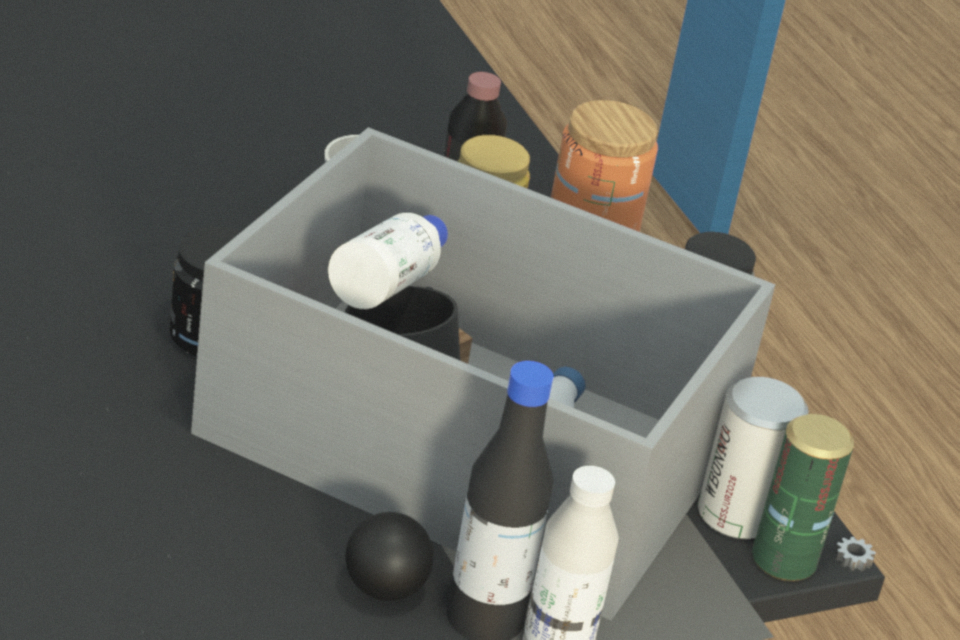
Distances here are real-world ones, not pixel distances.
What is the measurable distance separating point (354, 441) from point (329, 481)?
5.2 cm

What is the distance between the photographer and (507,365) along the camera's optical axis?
75.21 inches

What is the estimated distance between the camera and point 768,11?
3.169m

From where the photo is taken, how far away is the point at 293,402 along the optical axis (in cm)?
171.0

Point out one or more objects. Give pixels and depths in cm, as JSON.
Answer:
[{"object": "can", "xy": [802, 496], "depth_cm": 167.9}, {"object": "jar", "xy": [607, 161], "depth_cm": 197.7}]

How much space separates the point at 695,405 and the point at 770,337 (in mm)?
1583

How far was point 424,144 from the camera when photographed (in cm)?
220.2

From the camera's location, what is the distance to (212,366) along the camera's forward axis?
5.680 feet

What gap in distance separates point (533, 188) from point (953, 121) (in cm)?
186.3

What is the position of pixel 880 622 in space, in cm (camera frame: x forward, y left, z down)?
(273.5, -50.3, 38.0)

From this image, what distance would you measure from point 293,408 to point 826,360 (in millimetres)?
1611

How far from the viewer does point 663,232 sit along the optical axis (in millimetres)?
3408

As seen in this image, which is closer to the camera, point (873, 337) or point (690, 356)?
point (690, 356)

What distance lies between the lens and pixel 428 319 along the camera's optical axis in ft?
5.916

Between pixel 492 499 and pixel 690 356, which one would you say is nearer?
pixel 492 499

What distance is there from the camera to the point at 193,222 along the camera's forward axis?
6.659 ft

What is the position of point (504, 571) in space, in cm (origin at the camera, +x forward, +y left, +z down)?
(158.6, -1.8, 18.3)

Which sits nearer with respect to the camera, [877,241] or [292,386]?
[292,386]
